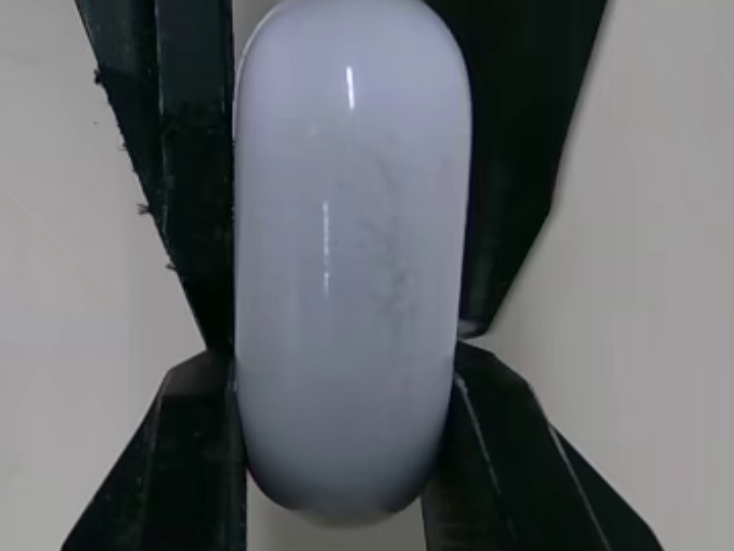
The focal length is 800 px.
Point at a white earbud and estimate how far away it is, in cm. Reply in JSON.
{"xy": [353, 86], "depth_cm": 6.8}
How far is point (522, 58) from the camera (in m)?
0.080
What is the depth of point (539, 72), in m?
0.080
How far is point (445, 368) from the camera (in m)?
0.074
